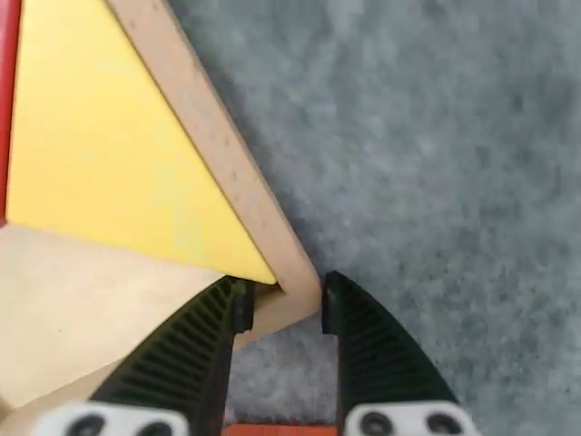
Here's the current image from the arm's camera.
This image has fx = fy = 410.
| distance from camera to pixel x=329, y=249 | 4.8 inches |
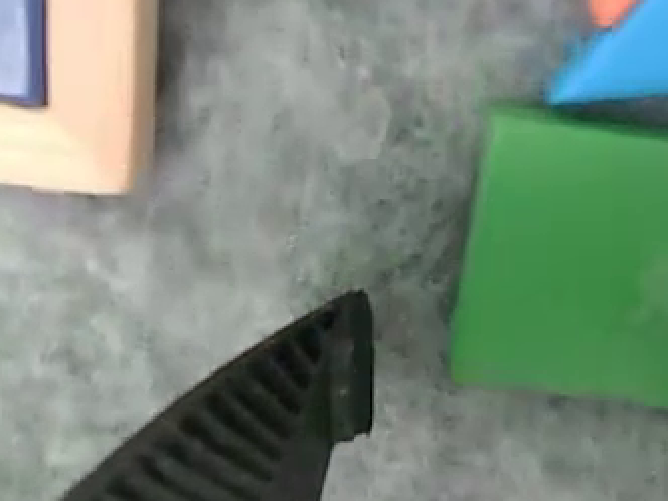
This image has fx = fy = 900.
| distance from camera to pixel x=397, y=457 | 5.2 inches |
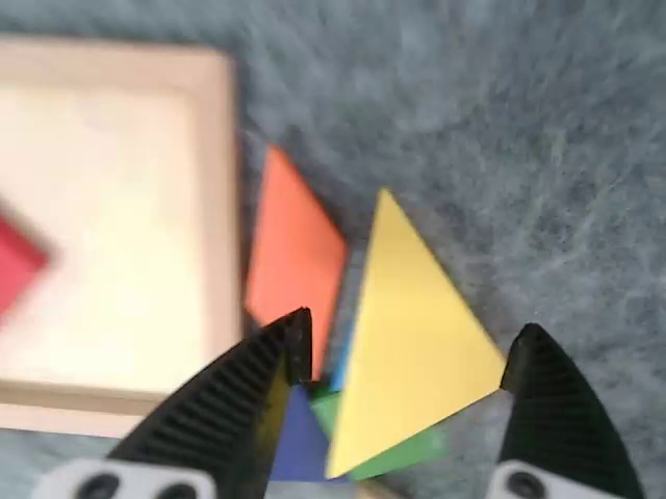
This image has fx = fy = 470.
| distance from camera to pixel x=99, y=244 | 5.7 inches |
